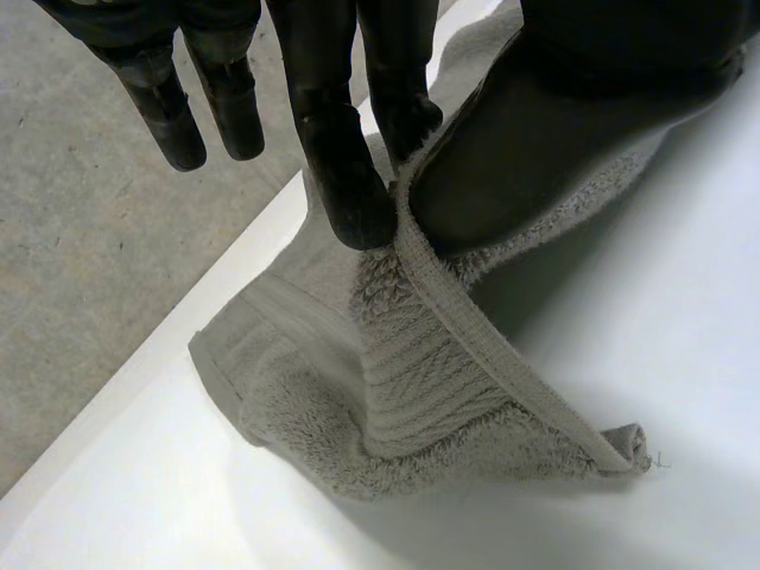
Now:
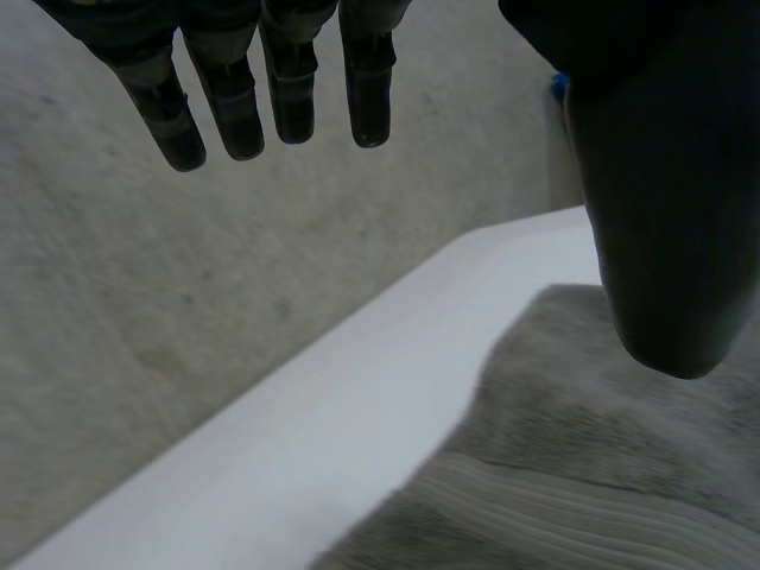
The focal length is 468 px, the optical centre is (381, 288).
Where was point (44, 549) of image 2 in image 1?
[211, 271]
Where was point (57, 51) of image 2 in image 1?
out of view
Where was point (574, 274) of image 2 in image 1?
out of view
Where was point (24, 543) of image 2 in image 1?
[195, 271]
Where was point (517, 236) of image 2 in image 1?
out of view
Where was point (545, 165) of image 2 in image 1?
out of view
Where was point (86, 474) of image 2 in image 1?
[219, 219]
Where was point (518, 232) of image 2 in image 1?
out of view
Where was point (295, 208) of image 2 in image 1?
out of view
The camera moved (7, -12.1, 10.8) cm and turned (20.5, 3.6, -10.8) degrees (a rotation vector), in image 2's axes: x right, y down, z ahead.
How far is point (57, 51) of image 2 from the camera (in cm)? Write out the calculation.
In image 1: out of view, so can't triangulate
Estimated depth ~ 53.8 cm
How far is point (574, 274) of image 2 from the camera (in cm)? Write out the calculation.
In image 1: out of view, so can't triangulate
Estimated depth ~ 52.4 cm
